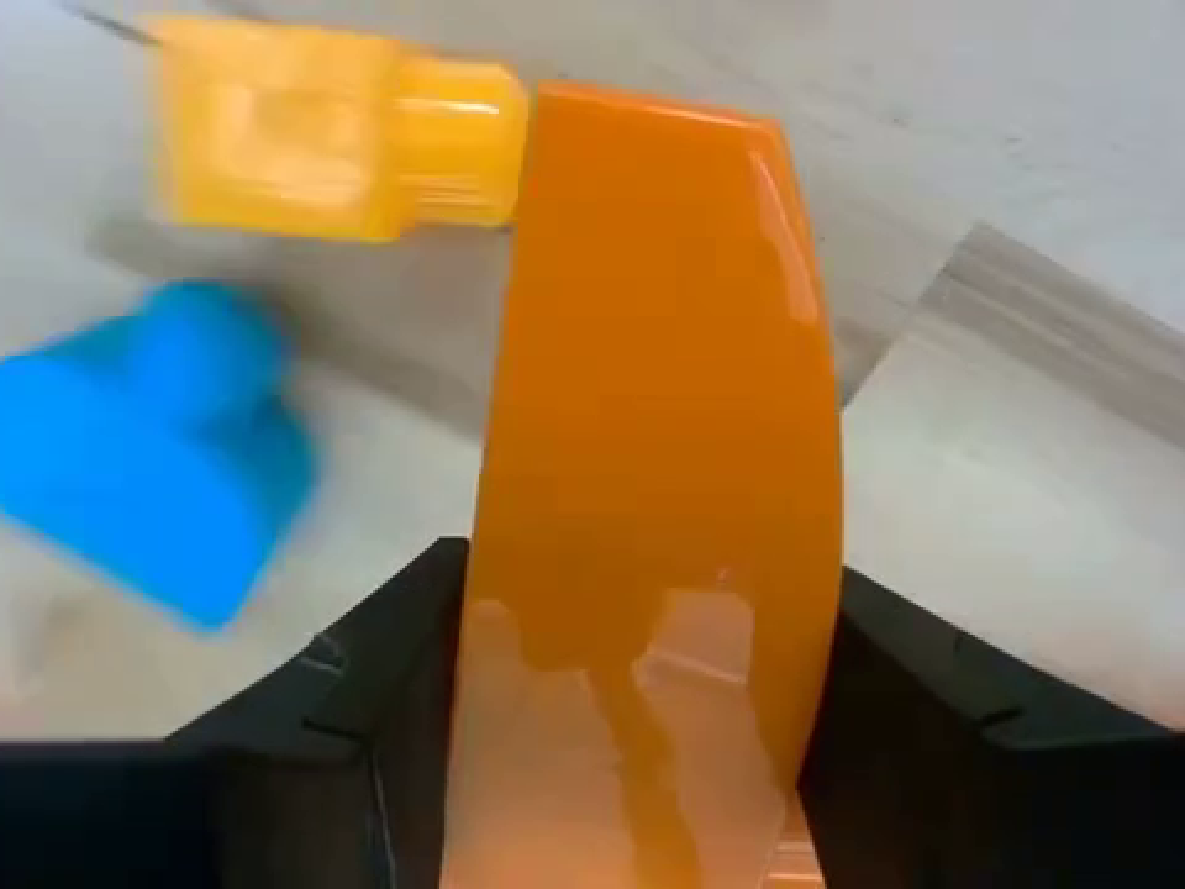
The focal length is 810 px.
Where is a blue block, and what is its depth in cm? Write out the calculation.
Position in the image: (127, 435)
Opposite edges: (31, 351), (298, 506)
Size in pixels = sqrt((298 - 31)**2 + (506 - 351)**2) = 309 px
Real size ~ 5.7 cm
Depth = focal length * real size / size in pixels = 810 * 5.7 / 309 = 14.9 cm
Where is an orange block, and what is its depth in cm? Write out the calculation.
Position in the image: (652, 581)
Opposite edges: (482, 482), (840, 526)
Size in pixels = sqrt((840 - 482)**2 + (526 - 482)**2) = 361 px
Real size ~ 3.4 cm
Depth = focal length * real size / size in pixels = 810 * 3.4 / 361 = 7.6 cm
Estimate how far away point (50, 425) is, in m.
0.155
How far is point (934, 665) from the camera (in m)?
0.069
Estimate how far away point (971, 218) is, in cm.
15.3
